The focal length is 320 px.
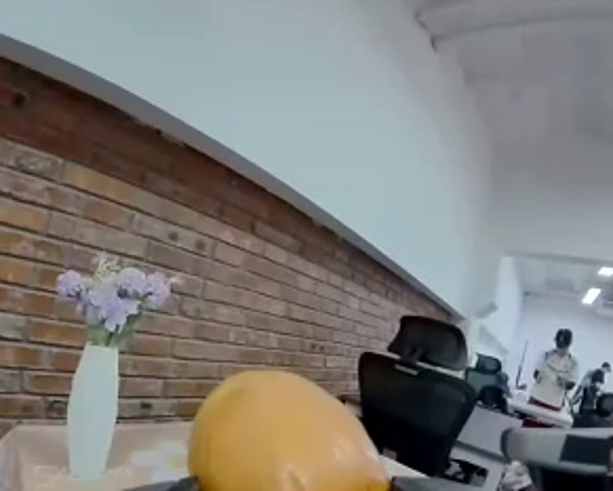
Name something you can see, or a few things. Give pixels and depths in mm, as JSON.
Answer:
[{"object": "fruit", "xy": [287, 475], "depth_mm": 68}]

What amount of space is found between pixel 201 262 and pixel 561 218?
10.095ft

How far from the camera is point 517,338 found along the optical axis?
17.459 feet

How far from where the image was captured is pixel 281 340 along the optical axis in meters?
1.13

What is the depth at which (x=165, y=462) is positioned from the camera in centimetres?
46.3

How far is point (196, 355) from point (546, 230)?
10.043 ft

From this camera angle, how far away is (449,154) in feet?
6.75

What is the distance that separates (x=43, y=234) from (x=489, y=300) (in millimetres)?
3062

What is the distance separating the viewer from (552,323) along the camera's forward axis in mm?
5015

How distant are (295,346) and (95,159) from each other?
910 millimetres

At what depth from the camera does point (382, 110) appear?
4.505ft

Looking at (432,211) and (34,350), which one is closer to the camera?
(34,350)

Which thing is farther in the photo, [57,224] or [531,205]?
[531,205]

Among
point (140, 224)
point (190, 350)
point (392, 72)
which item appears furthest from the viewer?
point (392, 72)

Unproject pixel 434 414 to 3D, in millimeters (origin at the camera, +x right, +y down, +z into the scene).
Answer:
(501, 621, 1049)

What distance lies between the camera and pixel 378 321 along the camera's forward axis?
1.68 m

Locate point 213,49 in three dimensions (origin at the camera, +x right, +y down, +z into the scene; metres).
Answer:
(-0.222, -0.496, 0.757)

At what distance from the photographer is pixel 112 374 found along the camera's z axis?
400mm
